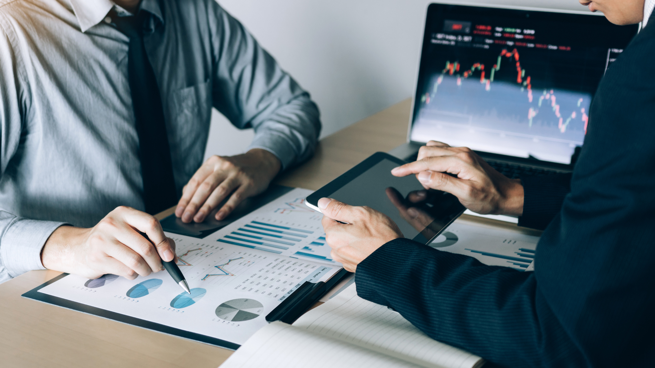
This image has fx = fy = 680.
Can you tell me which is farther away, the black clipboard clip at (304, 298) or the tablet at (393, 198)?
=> the tablet
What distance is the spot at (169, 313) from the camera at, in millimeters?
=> roughly 572 millimeters
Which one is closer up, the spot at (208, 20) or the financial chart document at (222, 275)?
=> the financial chart document at (222, 275)
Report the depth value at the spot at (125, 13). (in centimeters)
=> roughly 84.5 centimeters
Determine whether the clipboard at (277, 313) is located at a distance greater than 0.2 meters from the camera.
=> yes
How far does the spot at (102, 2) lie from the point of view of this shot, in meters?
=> roughly 0.802 meters
